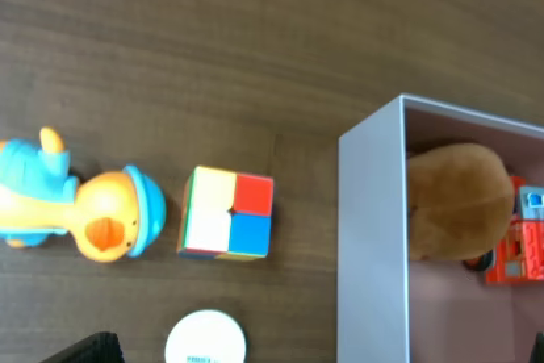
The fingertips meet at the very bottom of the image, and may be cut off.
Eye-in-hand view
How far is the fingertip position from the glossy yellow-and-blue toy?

20.0 cm.

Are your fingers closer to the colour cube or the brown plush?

It's the colour cube that's closer.

